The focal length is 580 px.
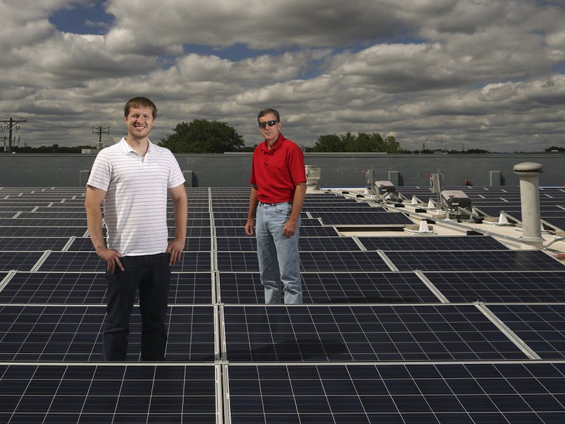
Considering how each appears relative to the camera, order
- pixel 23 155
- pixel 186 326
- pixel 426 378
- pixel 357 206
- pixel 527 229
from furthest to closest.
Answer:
1. pixel 23 155
2. pixel 357 206
3. pixel 527 229
4. pixel 186 326
5. pixel 426 378

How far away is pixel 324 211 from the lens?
18217 mm

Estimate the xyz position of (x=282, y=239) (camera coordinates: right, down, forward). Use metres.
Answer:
(-0.01, 0.32, 6.91)

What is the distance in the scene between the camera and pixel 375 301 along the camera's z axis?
6.96 m

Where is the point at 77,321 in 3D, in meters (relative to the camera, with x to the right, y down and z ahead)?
(-1.86, 0.99, 5.12)

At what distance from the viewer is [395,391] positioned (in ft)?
12.1

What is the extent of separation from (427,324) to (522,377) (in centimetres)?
140

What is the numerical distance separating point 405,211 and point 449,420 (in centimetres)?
2185

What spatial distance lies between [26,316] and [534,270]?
22.7 feet

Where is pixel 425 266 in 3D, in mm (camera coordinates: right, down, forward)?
(2243, 869, 9458)

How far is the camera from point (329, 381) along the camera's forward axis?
12.3 ft

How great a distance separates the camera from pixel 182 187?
15.7 ft

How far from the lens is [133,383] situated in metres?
3.54

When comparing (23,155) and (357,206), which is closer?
(357,206)

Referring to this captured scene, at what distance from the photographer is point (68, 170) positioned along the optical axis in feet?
148

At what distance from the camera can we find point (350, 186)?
47.5 metres

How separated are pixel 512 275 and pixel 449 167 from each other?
41.9 metres

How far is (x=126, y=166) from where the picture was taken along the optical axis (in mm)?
4425

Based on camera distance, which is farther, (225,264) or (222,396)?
(225,264)

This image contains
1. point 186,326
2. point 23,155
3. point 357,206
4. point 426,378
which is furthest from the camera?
point 23,155

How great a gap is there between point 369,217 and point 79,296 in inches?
463

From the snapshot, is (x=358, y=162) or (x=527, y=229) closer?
(x=527, y=229)

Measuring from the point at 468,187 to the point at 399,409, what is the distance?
29908 millimetres
